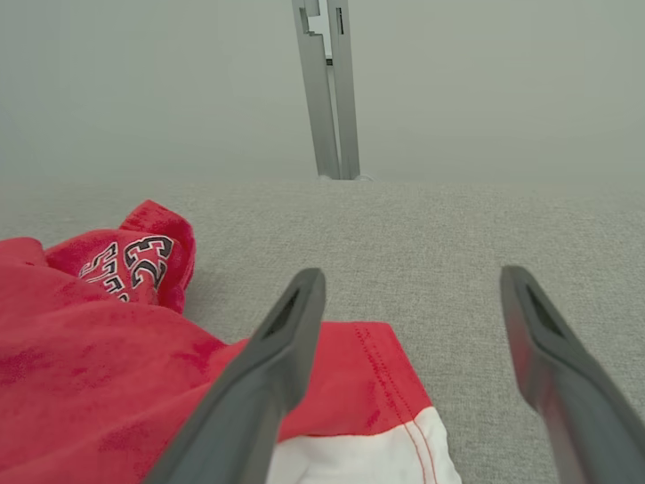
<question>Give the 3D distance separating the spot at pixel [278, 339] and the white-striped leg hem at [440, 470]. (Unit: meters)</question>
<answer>Somewhere around 0.123 m.</answer>
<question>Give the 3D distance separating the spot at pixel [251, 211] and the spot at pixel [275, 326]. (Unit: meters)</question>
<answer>Somewhere around 0.316 m.</answer>
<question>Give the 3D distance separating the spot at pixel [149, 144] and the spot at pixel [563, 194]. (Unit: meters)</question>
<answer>Somewhere around 0.717 m.</answer>
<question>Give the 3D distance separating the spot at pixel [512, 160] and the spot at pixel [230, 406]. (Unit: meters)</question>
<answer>Somewhere around 0.707 m.</answer>
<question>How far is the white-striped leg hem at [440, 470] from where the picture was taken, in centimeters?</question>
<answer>17.0 cm from the camera.</answer>
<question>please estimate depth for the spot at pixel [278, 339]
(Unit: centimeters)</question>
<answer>Depth: 8.8 cm.</answer>
